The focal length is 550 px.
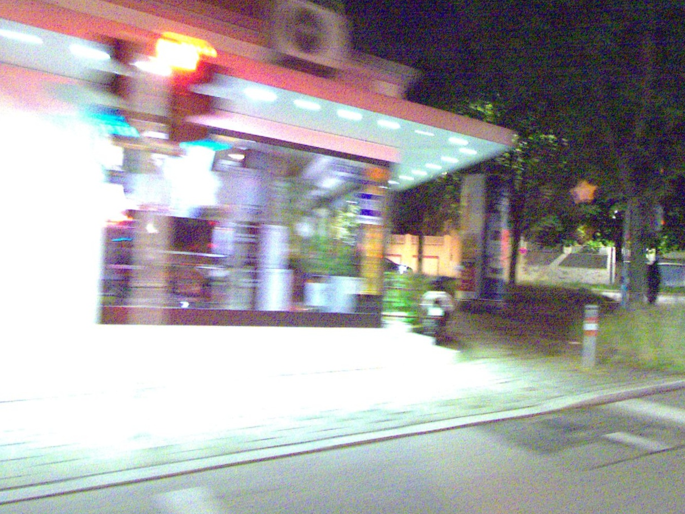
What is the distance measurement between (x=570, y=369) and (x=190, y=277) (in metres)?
5.20

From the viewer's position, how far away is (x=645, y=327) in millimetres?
9778

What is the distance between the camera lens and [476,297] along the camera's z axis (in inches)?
630

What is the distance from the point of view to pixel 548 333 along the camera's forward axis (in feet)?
36.8

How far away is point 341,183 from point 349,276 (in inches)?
121

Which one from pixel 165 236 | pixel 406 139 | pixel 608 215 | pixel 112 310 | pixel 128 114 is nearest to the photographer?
pixel 128 114

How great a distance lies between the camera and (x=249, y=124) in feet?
21.6

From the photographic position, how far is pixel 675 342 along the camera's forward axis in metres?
8.66

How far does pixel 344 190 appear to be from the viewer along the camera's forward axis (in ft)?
36.5

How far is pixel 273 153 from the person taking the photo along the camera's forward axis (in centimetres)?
713

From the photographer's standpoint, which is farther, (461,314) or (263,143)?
(461,314)

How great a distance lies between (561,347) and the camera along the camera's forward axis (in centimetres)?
911

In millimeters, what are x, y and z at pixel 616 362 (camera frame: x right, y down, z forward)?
(3937, 1460, 7924)

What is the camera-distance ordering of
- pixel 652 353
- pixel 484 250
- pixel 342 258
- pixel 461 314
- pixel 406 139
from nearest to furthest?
1. pixel 406 139
2. pixel 652 353
3. pixel 342 258
4. pixel 461 314
5. pixel 484 250

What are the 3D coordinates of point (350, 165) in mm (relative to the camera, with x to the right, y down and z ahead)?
(100, -1164, 7296)

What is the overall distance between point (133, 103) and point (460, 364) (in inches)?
206

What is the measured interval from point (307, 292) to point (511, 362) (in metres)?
3.73

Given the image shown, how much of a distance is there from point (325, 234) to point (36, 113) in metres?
6.77

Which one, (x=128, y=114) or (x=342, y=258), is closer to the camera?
(x=128, y=114)

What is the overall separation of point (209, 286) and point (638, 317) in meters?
7.85

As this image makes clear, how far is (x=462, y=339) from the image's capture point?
9.90 meters

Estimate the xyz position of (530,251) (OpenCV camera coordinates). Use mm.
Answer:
(15239, -419, 44790)

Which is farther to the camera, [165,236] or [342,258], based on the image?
[342,258]
